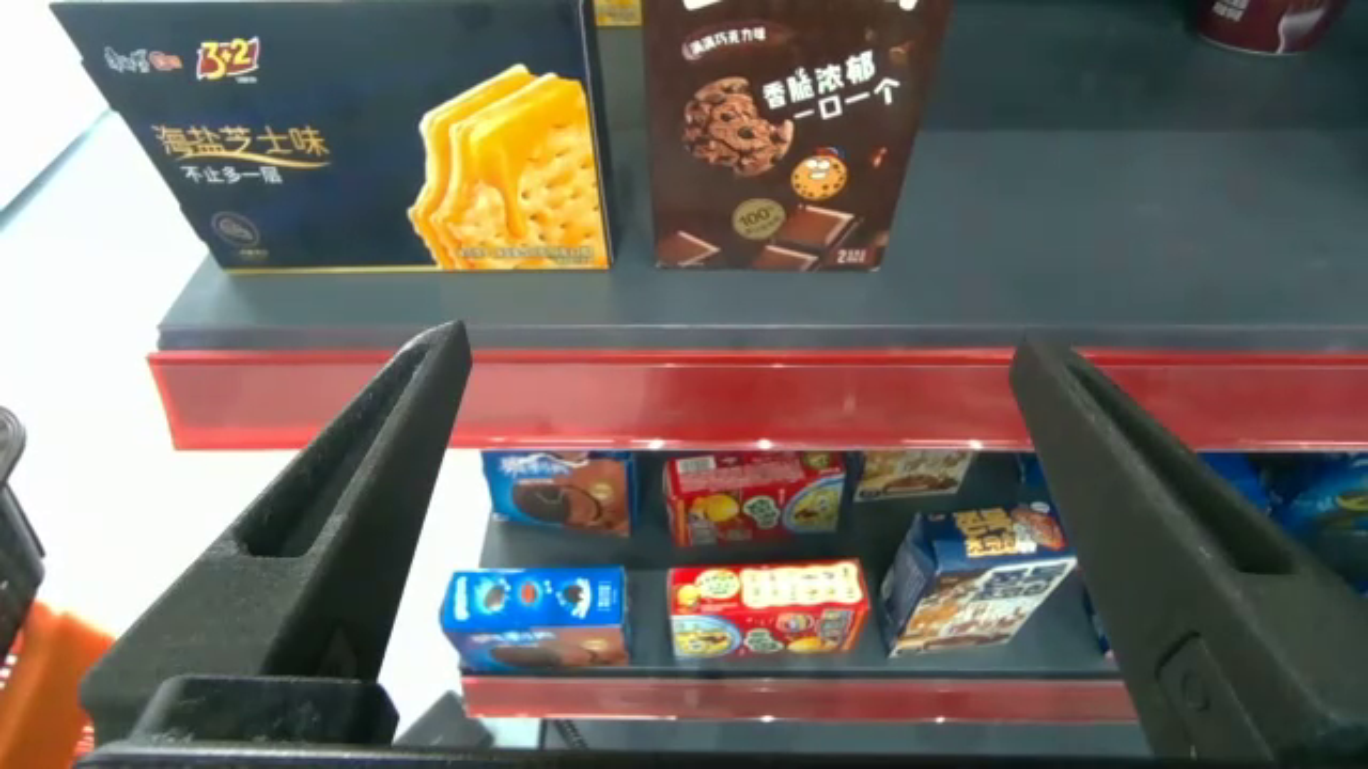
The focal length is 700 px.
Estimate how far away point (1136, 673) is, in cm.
8.9
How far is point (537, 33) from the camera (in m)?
0.225
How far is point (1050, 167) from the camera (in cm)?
33.0
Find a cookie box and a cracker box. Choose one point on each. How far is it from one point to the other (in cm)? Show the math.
Cookie box: at (529, 618), depth ≈ 53.1 cm
Cracker box: at (776, 607), depth ≈ 53.3 cm
Gap in the image plane ≈ 19.0 cm
Depth gap = 53.3 - 53.1 = 0.2 cm
Distance = sqrt(gap in the image plane^2 + depth gap^2) = sqrt(19.0^2 + 0.2^2) = 19.0 cm
